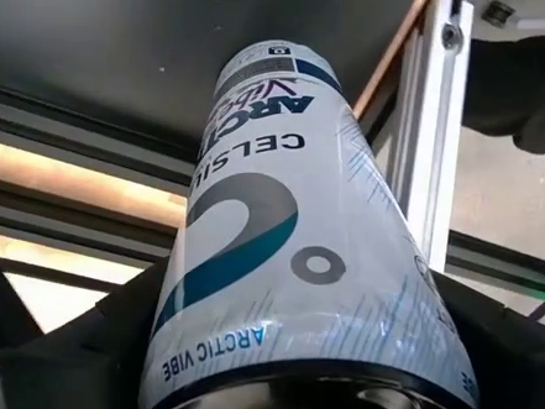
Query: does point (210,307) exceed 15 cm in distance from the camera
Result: No
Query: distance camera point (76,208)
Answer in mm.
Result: 216 mm
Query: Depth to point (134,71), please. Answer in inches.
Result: 7.2 in
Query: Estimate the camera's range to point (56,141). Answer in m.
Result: 0.187 m
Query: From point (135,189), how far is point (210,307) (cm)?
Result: 16.6 cm
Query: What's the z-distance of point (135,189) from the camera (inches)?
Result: 8.5 in
